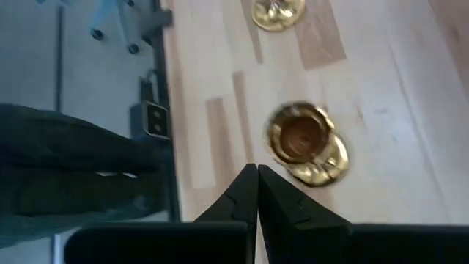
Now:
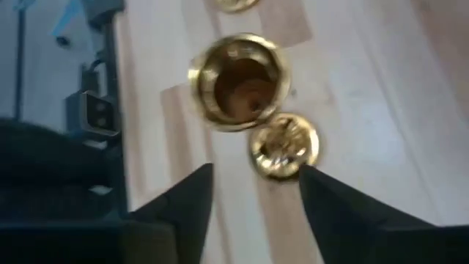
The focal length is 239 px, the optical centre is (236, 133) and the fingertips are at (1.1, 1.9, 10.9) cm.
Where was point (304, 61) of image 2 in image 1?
[337, 79]
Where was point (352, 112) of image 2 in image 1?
[379, 127]
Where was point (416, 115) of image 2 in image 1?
[437, 130]
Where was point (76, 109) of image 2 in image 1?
[140, 118]
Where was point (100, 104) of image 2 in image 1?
[157, 112]
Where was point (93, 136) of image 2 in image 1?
[151, 139]
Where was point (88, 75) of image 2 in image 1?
[145, 86]
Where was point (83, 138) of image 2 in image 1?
[145, 142]
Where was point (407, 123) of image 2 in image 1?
[428, 137]
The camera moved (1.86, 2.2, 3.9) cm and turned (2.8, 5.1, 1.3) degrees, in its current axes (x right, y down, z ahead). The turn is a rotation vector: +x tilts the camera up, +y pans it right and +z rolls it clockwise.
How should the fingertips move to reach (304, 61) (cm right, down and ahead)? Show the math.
Match in image 1: (337, 79)
Lens distortion: small
With the camera's turn undone = (337, 79) rotated by (-2.8, -5.1, -1.3) degrees = (311, 91)
Parallax in y = 91 - 61 = 30 px
Pixels from centre = 91 - 133 = -42 px
Depth = (focal length × move down - pixels from centre × move ahead) / parallax = (239 × 2.2 - (-42) × 3.9) / 30 = (525.8 - (-163.8)) / 30 = 689.6 / 30 = 23.0 cm
Right of the camera = (x - centre x) × depth / focal length = (304 - 236) × 23.0 / 239 = 6.5 cm
Down from the camera = (y - centre y) × depth / focal length = (61 - 133) × 23.0 / 239 = -6.9 cm
Offset = (right, down, depth) - fingertips = (6.5, -6.9, 23.0) - (1.1, 1.9, 10.9) = (5.4, -8.8, 12.1) cm
Between the fingers? no
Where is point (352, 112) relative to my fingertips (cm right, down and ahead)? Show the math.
Match in image 1: (379, 127)
Lens distortion: small
With the camera's turn undone = (379, 127) rotated by (-2.8, -5.1, -1.3) degrees = (351, 136)
Parallax in y = 136 - 112 = 24 px
Pixels from centre = 136 - 133 = 3 px
Depth = (focal length × move down - pixels from centre × move ahead) / parallax = (239 × 2.2 - 3 × 3.9) / 24 = (525.8 - 11.7) / 24 = 514.1 / 24 = 21.4 cm
Right of the camera = (x - centre x) × depth / focal length = (352 - 236) × 21.4 / 239 = 10.4 cm
Down from the camera = (y - centre y) × depth / focal length = (112 - 133) × 21.4 / 239 = -1.9 cm
Offset = (right, down, depth) - fingertips = (10.4, -1.9, 21.4) - (1.1, 1.9, 10.9) = (9.3, -3.8, 10.5) cm
Between the fingers? no
